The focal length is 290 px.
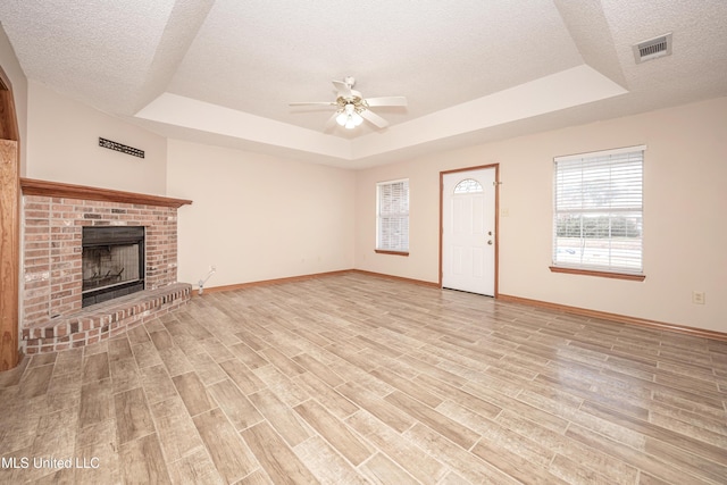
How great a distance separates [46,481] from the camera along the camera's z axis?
4.13 ft

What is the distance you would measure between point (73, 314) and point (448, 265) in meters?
5.10

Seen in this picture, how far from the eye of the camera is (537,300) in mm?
4145

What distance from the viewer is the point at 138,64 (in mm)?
2438

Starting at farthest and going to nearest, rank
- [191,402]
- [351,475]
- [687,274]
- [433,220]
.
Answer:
[433,220] → [687,274] → [191,402] → [351,475]

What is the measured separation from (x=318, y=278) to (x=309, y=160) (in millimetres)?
2481

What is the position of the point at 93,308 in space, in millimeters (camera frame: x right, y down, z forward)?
(-2895, 707, 3066)

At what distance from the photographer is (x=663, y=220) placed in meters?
3.24

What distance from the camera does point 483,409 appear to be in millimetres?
1802

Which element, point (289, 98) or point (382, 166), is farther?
point (382, 166)

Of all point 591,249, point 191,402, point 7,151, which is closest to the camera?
point 191,402

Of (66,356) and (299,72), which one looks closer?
(66,356)

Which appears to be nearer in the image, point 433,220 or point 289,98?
point 289,98

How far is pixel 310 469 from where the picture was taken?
1342 mm

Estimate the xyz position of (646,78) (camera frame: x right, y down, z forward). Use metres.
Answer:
(2.57, -1.48, 2.59)

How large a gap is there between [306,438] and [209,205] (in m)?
4.29

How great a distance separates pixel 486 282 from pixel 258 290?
3.92 meters

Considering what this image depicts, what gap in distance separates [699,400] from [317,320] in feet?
10.5

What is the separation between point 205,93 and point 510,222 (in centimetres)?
467

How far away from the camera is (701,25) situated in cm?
194

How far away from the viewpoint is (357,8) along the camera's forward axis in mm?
2227

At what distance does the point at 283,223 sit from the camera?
18.8 ft

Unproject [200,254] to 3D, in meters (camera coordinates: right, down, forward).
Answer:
(-2.69, 0.21, 4.71)
